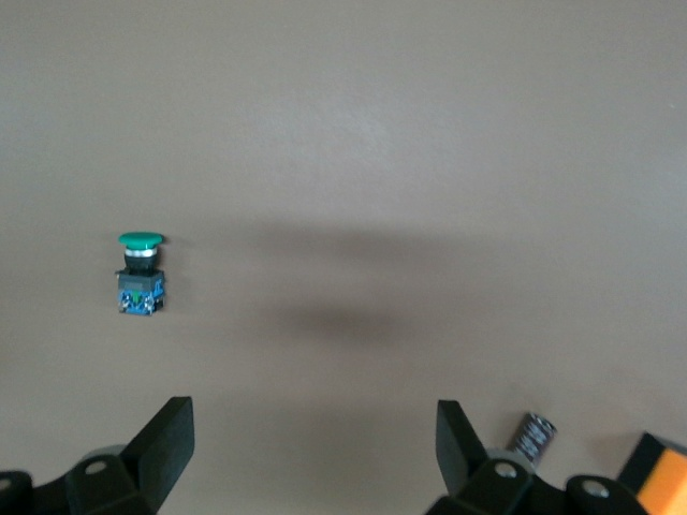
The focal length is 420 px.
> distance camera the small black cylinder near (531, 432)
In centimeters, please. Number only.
43.4
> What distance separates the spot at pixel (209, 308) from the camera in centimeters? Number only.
43.4
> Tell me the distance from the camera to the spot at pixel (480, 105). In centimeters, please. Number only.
39.2
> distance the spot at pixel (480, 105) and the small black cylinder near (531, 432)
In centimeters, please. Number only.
33.8
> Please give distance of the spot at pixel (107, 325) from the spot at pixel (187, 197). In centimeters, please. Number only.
16.5
